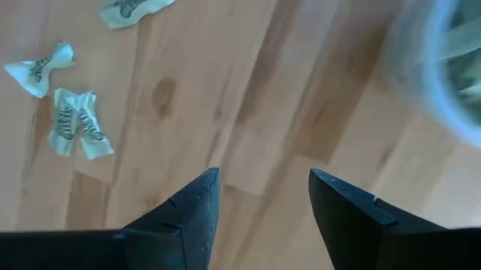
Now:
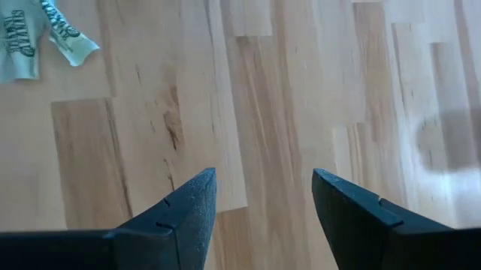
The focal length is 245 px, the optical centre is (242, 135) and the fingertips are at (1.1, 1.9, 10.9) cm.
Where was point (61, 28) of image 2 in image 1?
[90, 133]
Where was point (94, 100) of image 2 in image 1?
[100, 181]
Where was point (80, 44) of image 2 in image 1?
[102, 145]
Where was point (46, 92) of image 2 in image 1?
[72, 164]
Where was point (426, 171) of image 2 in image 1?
out of view
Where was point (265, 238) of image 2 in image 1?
out of view
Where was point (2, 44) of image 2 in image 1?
[54, 127]
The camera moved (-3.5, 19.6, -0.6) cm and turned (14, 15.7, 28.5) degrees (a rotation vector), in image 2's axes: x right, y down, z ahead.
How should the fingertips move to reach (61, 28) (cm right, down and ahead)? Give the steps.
In image 1: (90, 133)
Lens distortion: small
Without the rotation = (90, 133) rotated by (-14, -15.7, -28.5) degrees = (2, 319)
Shift in y = 319 - 28 = 291 px
Pixels from centre = 319 - 135 = 184 px
Depth = (focal length * move down - pixels from centre * move ahead) / shift = (245 * 19.6 - 184 * (-0.6)) / 291 = (4802 - (-110.4)) / 291 = 4912.4 / 291 = 16.9 cm
Right of the camera ≈ -12.7 cm
Down from the camera ≈ -7.5 cm
Offset = (right, down, depth) - fingertips = (-12.7, -7.5, 16.9) - (1.1, 1.9, 10.9) = (-13.8, -9.4, 6.0) cm
Is that point where the fingertips would close? no
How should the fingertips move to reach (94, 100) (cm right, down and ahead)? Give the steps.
In image 1: (100, 181)
Lens distortion: small
Without the rotation = (100, 181) rotated by (-14, -15.7, -28.5) degrees = (40, 375)
Shift in y = 375 - 100 = 275 px
Pixels from centre = 375 - 135 = 240 px
Depth = (focal length * move down - pixels from centre * move ahead) / shift = (245 * 19.6 - 240 * (-0.6)) / 275 = (4802 - (-144)) / 275 = 4946 / 275 = 18.0 cm
Right of the camera = (x - centre x) * depth / focal length = (94 - 242) * 18.0 / 245 = -10.9 cm
Down from the camera = (y - centre y) * depth / focal length = (100 - 135) * 18.0 / 245 = -2.6 cm
Offset = (right, down, depth) - fingertips = (-10.9, -2.6, 18.0) - (1.1, 1.9, 10.9) = (-12.0, -4.5, 7.1) cm
Is that point where the fingertips would close? no
